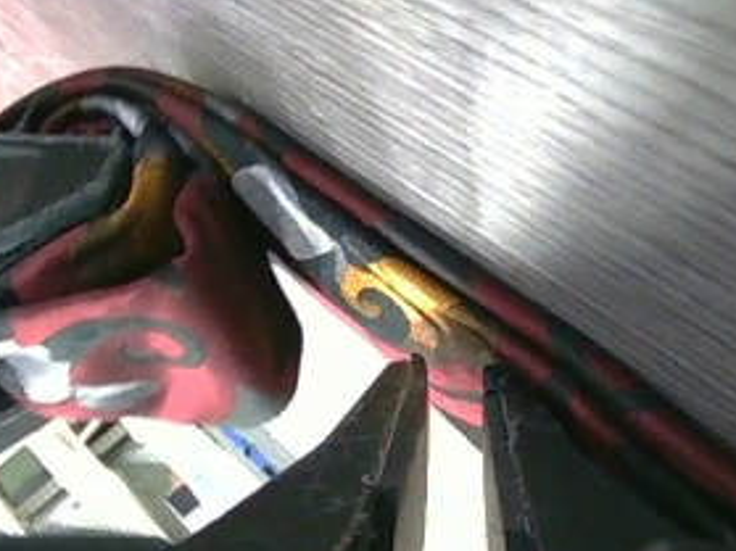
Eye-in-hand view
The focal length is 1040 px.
Input: Length of the straight line joining the surface at (631, 420) and the surface at (710, 40)?
Output: 5.8 cm
Input: From the camera's point of view, which is nearer: the surface at (536, 499) or the surface at (352, 143)?
Output: the surface at (536, 499)
Input: At what distance from the camera does the surface at (188, 262) appear?
Output: 15.2 cm
Input: Please tell me whether the surface at (631, 420) or the surface at (592, 80) is farther from the camera.
Output: the surface at (631, 420)
Input: Kindly provide the distance between the surface at (536, 499) and the surface at (352, 143).
Output: 6.5 cm
